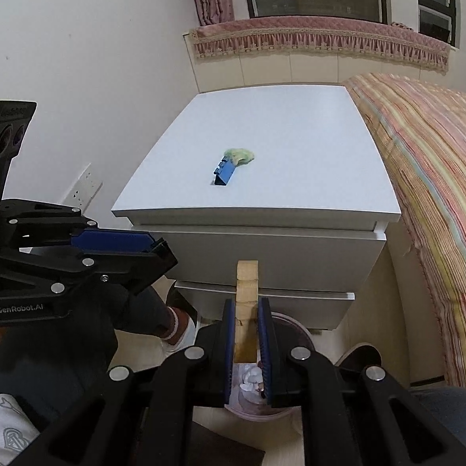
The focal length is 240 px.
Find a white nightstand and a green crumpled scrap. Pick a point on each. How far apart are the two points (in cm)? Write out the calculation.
White nightstand: pixel (284, 121), depth ≈ 34.6 cm
Green crumpled scrap: pixel (241, 155), depth ≈ 28.1 cm
Offset in the image plane ≈ 11.1 cm
Depth offset = 34.6 - 28.1 = 6.5 cm
Distance = √(offset in the image plane² + depth offset²) = √(11.1² + 6.5²) = 12.9 cm
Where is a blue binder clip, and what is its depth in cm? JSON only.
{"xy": [225, 173], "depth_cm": 27.3}
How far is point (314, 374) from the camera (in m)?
0.068
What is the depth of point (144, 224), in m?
0.325
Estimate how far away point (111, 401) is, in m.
0.052
